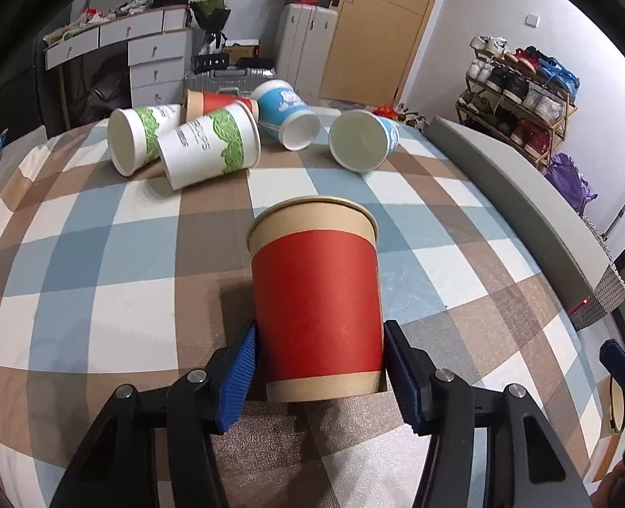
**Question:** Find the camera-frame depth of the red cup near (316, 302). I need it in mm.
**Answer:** 97 mm

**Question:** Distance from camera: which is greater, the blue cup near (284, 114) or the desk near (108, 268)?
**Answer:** the blue cup

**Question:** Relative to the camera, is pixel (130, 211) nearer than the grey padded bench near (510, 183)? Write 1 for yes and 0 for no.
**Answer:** 1

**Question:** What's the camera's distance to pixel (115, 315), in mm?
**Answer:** 140 mm

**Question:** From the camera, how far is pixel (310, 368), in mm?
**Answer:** 88 mm

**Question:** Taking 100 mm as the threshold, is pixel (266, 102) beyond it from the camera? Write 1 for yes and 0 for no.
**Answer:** 1

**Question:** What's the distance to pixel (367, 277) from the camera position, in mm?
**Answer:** 109 mm

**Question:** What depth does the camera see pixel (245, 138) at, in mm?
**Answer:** 225 mm

